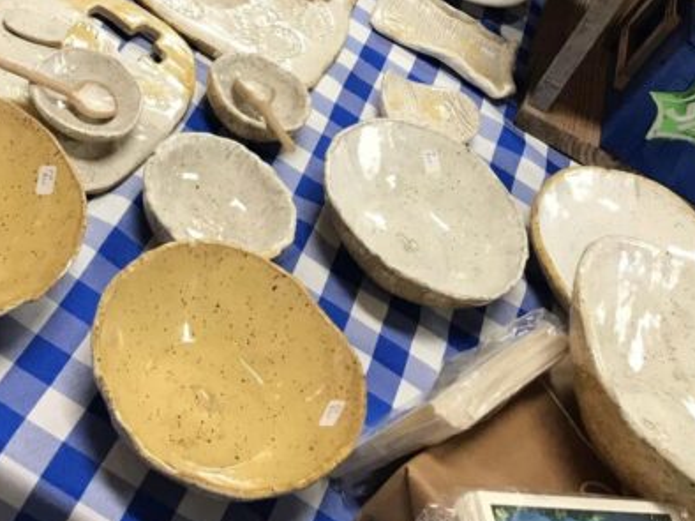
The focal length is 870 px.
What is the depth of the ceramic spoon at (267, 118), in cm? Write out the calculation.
Edge pixels: (236, 78), (295, 149)
Real span parallel to the image plane ≈ 13.0 cm
Span in pixels = sqrt((295 - 236)^2 + (149 - 78)^2) = 92 px
Depth = focal length * real span / span in pixels = 870 * 13.0 / 92 = 122.9 cm
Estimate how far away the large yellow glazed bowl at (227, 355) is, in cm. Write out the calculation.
Edge pixels: (93, 372), (364, 372)
Real span parallel to the image plane ≈ 29.8 cm
Span in pixels = 364 - 93 = 271 px
Depth = focal length * real span / span in pixels = 870 * 29.8 / 271 = 95.7 cm
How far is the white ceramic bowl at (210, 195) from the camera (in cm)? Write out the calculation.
Edge pixels: (141, 197), (293, 197)
Real span parallel to the image plane ≈ 19.9 cm
Span in pixels = 293 - 141 = 152 px
Depth = focal length * real span / span in pixels = 870 * 19.9 / 152 = 113.9 cm
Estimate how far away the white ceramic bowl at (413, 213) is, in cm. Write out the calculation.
Edge pixels: (326, 210), (522, 211)
Real span parallel to the image plane ≈ 28.0 cm
Span in pixels = sqrt((522 - 326)^2 + (211 - 210)^2) = 196 px
Depth = focal length * real span / span in pixels = 870 * 28.0 / 196 = 124.3 cm
